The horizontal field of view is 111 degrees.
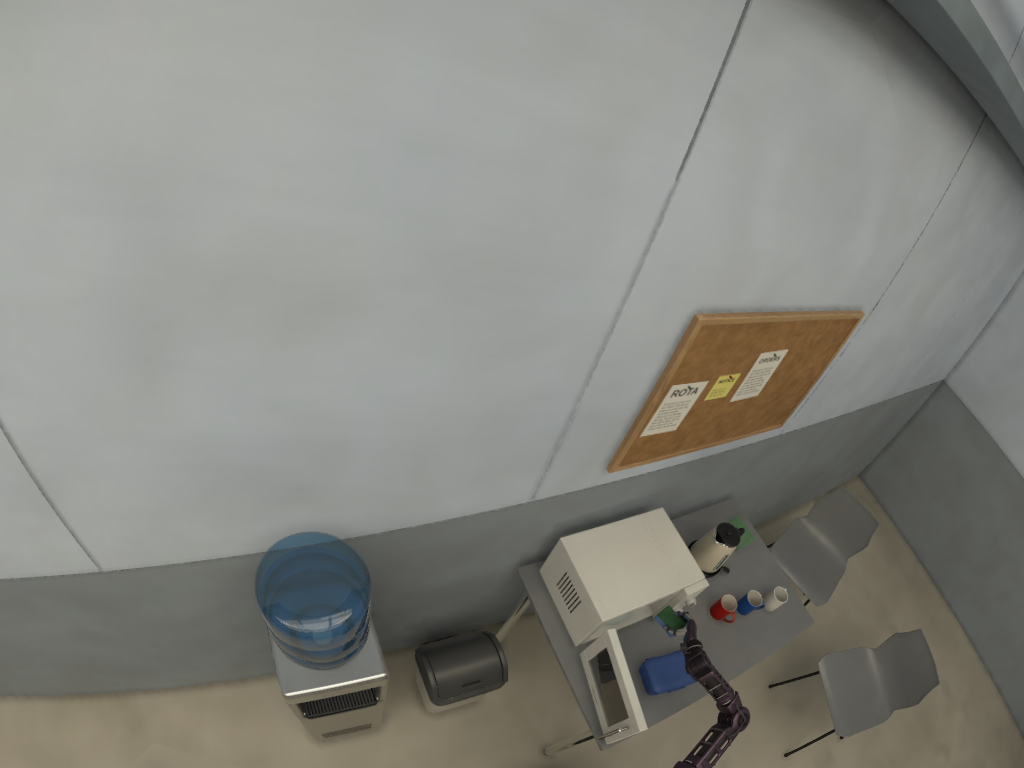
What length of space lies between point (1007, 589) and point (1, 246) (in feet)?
17.34

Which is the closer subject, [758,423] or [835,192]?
[835,192]

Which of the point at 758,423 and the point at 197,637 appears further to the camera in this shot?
the point at 758,423

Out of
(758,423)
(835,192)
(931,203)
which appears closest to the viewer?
(835,192)

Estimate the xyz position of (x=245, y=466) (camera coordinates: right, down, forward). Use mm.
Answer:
(-542, 168, 978)

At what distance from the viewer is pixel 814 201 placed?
1065mm

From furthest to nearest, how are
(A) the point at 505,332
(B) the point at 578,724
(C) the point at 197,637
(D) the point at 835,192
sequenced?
(B) the point at 578,724
(C) the point at 197,637
(D) the point at 835,192
(A) the point at 505,332

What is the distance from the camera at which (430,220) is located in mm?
763

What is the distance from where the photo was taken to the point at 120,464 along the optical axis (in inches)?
32.63

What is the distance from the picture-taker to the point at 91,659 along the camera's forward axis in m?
1.33

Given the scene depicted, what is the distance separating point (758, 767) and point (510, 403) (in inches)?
98.76

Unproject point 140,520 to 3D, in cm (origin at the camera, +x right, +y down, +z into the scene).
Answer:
(-83.0, 30.5, 95.7)

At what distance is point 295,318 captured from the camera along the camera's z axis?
31.04 inches

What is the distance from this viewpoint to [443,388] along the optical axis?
3.436ft

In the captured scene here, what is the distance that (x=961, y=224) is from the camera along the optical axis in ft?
4.90

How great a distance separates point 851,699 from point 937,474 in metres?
2.28

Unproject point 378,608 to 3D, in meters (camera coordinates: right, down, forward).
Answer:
(-0.482, 0.811, 1.759)

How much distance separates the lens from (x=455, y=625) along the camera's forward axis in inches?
87.74

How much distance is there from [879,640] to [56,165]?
4.38 m

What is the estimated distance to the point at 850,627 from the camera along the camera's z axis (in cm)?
279.9

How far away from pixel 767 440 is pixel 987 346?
2.55 m

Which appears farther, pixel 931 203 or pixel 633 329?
pixel 931 203

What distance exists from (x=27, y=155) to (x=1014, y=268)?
4.31 meters
